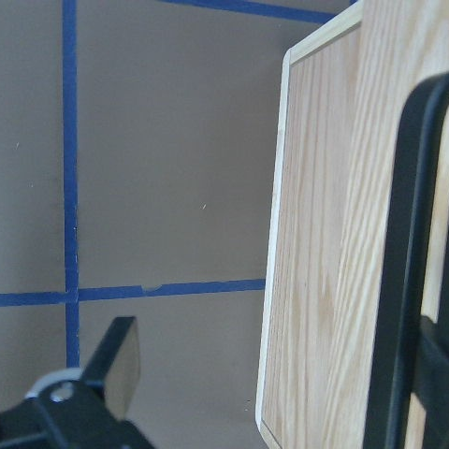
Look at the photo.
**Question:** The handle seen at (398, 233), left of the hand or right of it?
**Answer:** right

